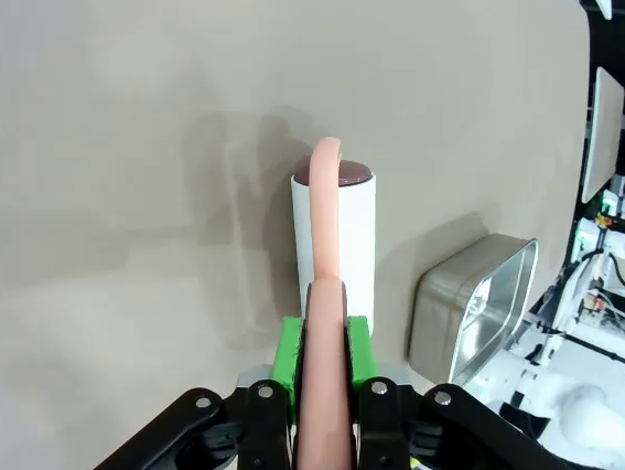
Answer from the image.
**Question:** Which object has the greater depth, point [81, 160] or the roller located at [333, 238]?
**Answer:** roller located at [333, 238]

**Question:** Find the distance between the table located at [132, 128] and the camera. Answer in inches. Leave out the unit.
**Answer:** 6.0

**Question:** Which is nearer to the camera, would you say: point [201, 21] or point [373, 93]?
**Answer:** point [201, 21]

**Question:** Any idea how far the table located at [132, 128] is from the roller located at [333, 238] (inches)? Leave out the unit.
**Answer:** 3.9

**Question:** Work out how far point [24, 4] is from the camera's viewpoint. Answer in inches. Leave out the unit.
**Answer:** 4.1

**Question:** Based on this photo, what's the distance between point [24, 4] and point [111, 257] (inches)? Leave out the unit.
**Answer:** 4.5

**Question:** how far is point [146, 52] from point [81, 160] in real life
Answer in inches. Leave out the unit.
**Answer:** 2.1

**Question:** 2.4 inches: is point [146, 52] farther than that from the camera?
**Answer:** Yes

